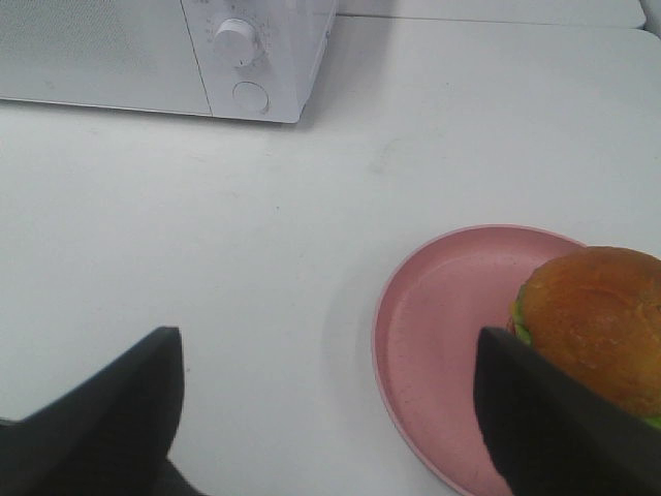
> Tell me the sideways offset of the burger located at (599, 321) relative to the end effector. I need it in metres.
Right 0.143 m
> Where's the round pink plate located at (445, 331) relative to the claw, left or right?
Right
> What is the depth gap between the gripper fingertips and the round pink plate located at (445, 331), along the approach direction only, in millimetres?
228 mm
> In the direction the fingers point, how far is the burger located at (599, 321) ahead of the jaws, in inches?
5.2 in
